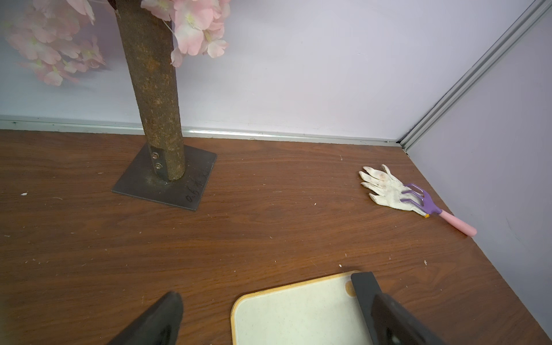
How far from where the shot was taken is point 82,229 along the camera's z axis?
28.7cm

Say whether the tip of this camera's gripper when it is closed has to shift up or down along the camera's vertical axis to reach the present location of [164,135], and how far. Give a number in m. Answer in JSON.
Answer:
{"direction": "up", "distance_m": 0.118}

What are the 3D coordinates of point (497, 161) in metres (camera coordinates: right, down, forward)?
(0.571, -0.057, 0.497)

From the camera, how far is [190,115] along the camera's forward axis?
1.432ft

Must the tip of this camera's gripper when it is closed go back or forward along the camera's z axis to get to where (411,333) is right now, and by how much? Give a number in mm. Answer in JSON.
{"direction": "back", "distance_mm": 29}

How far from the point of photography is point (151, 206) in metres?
0.33

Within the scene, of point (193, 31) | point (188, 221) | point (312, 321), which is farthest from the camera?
point (188, 221)

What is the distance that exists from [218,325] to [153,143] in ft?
0.85

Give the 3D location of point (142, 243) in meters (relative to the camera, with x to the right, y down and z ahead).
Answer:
(-0.205, 0.084, 0.297)

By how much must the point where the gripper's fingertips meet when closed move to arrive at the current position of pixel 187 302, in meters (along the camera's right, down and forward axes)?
(-0.124, 0.103, 0.175)

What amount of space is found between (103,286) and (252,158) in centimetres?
32.2

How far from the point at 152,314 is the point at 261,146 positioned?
43.5 centimetres

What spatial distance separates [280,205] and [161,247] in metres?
0.22

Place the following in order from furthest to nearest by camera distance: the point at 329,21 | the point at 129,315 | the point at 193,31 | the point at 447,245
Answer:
1. the point at 447,245
2. the point at 329,21
3. the point at 129,315
4. the point at 193,31

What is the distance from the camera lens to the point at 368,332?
1.009ft

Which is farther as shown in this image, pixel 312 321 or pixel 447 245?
pixel 447 245

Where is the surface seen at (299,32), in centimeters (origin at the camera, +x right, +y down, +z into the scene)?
(4.4, -27.1, 36.7)

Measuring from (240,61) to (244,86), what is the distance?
1.85 inches

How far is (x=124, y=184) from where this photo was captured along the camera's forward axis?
33.8 cm

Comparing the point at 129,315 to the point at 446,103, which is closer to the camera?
the point at 129,315

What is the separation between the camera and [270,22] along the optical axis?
1.129 ft

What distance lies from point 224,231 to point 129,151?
0.24 meters

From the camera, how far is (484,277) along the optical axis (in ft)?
1.45

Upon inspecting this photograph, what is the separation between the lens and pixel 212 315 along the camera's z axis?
0.27m

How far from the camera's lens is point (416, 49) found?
45.3 cm

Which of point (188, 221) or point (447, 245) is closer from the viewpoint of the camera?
point (188, 221)

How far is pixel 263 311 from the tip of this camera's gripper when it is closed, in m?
0.23
